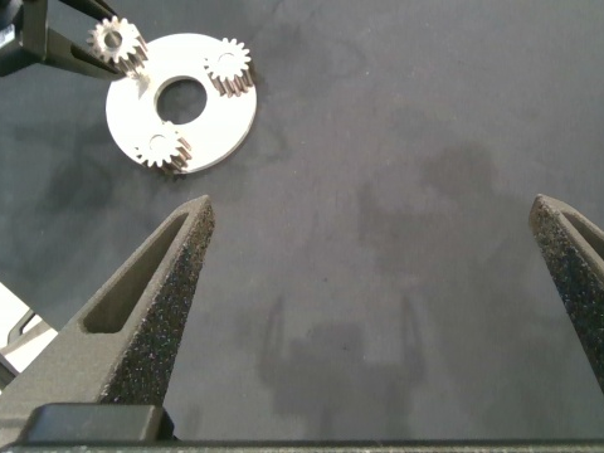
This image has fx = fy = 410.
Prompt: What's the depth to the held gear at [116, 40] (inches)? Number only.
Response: 13.1

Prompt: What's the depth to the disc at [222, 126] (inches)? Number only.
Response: 14.7

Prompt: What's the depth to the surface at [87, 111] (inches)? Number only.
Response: 15.7

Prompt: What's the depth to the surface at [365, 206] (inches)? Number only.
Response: 14.0

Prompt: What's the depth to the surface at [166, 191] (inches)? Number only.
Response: 14.7

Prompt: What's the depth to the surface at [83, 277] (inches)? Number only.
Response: 14.4

